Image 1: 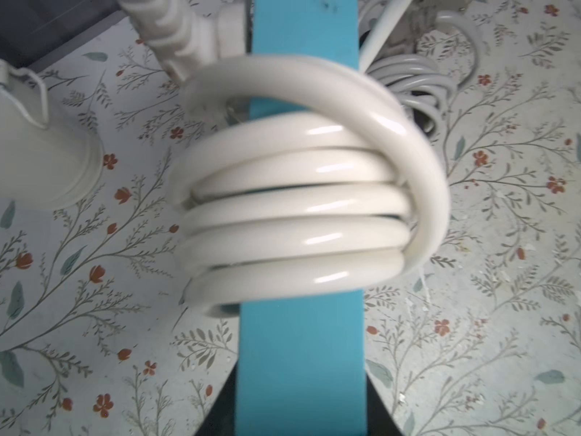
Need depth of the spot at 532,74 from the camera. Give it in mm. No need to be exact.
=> 259
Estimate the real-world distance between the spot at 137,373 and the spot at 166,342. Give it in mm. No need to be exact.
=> 32
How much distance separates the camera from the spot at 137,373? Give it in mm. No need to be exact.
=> 211
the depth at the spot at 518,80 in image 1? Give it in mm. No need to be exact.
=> 258
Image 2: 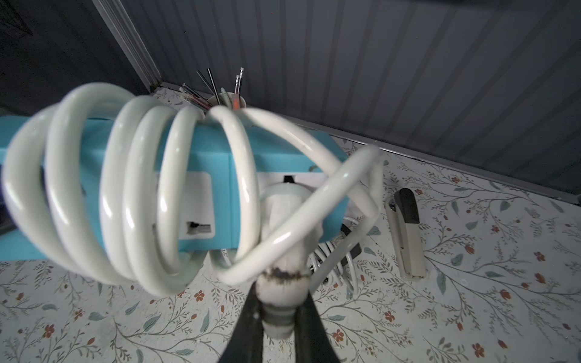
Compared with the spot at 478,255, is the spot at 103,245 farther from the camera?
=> No.
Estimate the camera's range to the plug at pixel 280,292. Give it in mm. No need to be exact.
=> 70
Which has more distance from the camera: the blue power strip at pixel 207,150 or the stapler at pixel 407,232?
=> stapler
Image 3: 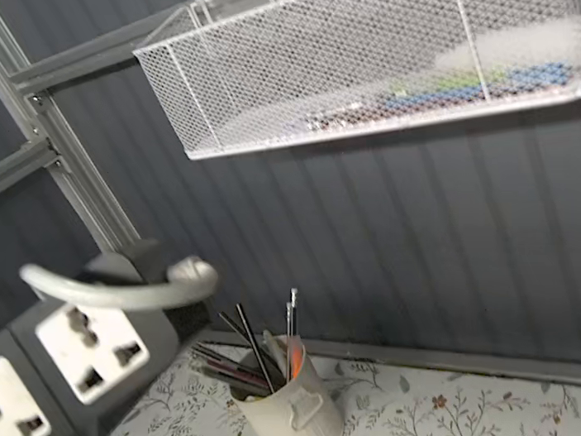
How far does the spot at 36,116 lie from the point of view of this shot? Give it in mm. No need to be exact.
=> 895
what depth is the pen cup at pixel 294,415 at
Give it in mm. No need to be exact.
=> 610
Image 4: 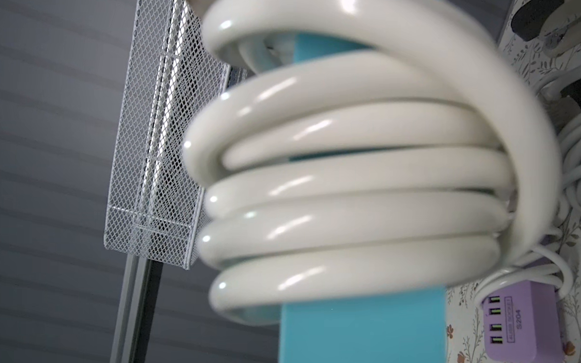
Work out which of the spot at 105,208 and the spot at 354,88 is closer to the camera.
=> spot at 354,88
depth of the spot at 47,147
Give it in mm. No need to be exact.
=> 568
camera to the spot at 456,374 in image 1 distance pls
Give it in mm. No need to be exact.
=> 203
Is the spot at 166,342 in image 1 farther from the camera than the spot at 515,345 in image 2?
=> No.
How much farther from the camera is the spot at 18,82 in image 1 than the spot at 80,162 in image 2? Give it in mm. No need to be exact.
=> 121
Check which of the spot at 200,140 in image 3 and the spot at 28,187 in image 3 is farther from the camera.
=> spot at 28,187 in image 3
